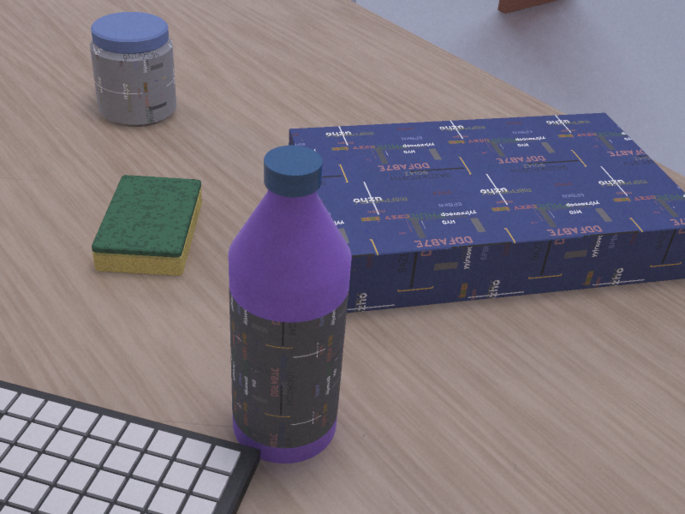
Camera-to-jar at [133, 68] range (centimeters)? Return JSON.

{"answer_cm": 78.8}

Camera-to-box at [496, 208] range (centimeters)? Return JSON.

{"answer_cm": 65.3}

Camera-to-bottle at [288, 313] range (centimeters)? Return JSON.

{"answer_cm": 43.1}

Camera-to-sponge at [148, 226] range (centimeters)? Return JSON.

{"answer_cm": 65.5}

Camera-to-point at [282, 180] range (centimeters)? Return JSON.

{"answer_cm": 40.4}

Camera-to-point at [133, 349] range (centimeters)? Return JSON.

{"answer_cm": 57.9}

